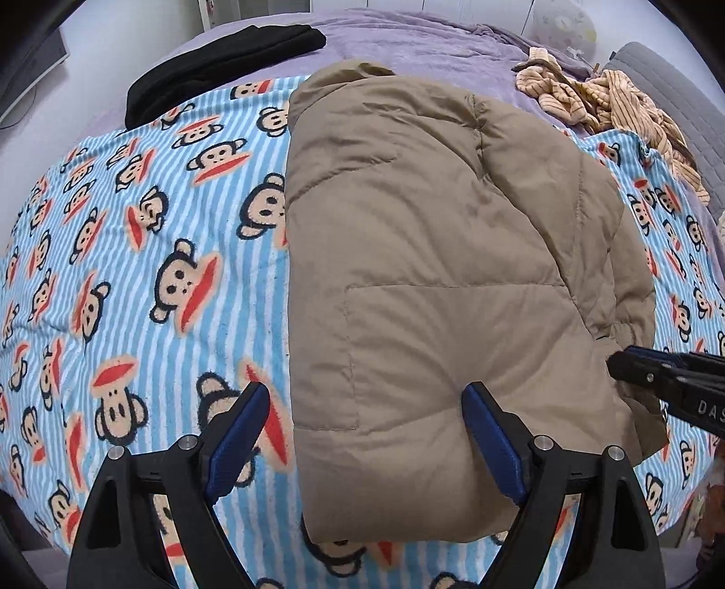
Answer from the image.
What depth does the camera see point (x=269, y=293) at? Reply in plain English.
From where the picture was taken, point (x=269, y=293) is about 8.0 in away.

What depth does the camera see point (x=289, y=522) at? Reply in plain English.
From where the picture was taken, point (x=289, y=522) is about 5.6 in away.

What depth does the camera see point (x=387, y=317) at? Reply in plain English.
From where the picture was taken, point (x=387, y=317) is about 4.1 in away.

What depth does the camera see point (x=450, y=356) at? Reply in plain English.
From where the picture was taken, point (x=450, y=356) is about 4.1 in away.

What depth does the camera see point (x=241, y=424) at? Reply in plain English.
From where the picture was taken, point (x=241, y=424) is about 3.1 in away.

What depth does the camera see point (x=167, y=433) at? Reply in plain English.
From where the picture was taken, point (x=167, y=433) is about 6.1 in away.

